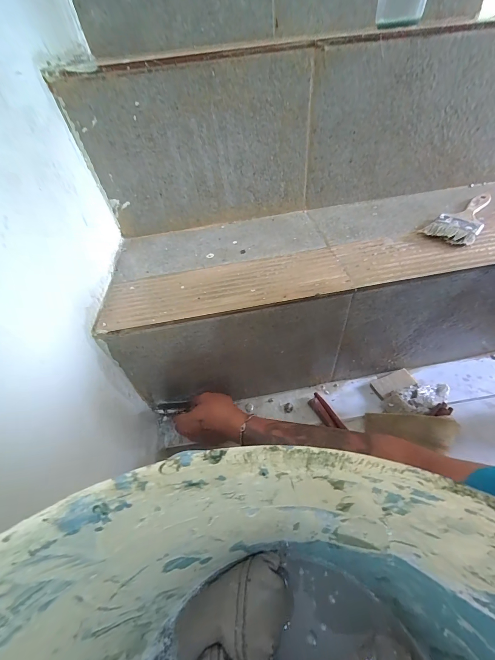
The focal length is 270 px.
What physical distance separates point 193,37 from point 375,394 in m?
0.710

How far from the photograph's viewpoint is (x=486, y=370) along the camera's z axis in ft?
1.653

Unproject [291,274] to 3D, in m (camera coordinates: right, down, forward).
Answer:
(0.061, -0.077, 0.371)

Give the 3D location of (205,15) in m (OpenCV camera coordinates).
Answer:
(-0.067, -0.513, 0.424)

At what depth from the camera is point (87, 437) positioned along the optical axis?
33.4 centimetres

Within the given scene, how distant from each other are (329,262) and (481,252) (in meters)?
0.203

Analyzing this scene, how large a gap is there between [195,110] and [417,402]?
56.0cm

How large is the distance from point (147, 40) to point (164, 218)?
306 mm

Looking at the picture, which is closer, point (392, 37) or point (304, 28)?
point (392, 37)

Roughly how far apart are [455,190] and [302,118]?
0.326 m

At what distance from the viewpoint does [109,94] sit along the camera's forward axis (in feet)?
1.098

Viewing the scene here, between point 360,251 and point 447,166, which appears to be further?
point 447,166

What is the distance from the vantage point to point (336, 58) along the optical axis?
0.327 m

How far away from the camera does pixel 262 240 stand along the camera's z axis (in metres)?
0.433

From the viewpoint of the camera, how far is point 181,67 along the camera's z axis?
12.73 inches

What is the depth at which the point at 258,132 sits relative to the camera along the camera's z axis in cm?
38.4

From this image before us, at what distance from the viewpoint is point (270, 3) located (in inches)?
16.47

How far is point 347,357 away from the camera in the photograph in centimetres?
46.1

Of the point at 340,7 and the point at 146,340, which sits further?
the point at 340,7

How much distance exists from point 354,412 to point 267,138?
18.39 inches

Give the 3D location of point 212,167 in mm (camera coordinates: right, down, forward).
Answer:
(-54, -254, 413)
